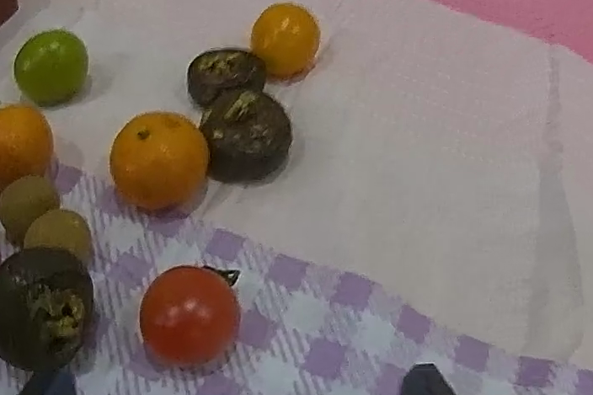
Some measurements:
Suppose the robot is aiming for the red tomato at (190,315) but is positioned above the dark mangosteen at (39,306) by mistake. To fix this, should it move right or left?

Right

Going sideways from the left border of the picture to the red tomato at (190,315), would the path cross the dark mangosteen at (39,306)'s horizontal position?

Yes

